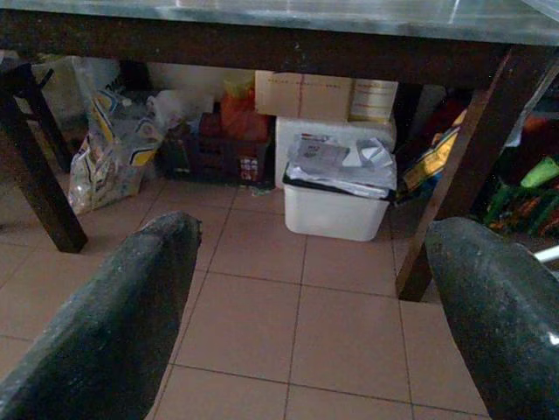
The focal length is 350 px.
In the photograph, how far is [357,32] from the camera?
0.518m

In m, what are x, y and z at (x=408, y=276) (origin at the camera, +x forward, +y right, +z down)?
(0.925, 0.332, 0.185)

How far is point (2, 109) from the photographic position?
77.4cm

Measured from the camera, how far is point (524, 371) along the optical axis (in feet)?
0.205

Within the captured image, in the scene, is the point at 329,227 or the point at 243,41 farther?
the point at 329,227

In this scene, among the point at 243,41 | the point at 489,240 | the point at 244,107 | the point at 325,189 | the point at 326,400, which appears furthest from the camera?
the point at 244,107

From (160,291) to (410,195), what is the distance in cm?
120.0

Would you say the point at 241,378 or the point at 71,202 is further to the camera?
the point at 71,202

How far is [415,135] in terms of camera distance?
1344 mm

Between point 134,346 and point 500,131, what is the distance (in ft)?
2.290

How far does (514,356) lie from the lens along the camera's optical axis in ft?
0.212

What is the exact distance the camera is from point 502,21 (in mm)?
500

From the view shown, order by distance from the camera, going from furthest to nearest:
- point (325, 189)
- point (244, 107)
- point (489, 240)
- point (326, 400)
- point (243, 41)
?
point (244, 107), point (325, 189), point (326, 400), point (243, 41), point (489, 240)

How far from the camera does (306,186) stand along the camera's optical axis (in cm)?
100.6

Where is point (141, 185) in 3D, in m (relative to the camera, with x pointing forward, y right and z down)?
(1.320, -0.521, -0.073)

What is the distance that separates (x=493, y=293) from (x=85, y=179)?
4.389 feet

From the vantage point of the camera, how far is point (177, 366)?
2.804 feet

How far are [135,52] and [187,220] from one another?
0.647m

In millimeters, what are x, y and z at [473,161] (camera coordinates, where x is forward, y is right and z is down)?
(661, 360, -81)

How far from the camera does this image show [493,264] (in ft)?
0.240

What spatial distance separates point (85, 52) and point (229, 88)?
0.572 meters

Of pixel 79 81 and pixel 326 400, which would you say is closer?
pixel 326 400

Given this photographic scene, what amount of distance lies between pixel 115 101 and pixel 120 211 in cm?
36.4
